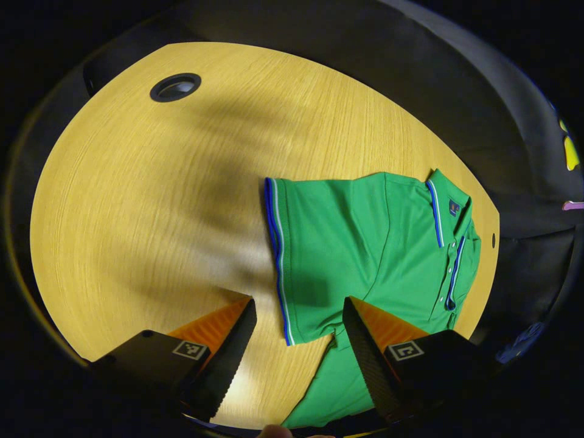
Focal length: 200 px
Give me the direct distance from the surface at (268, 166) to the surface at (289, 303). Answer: Roughly 12.7 centimeters
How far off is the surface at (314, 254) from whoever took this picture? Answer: Roughly 15.6 centimeters
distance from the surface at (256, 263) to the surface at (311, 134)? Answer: Roughly 14.1 centimeters
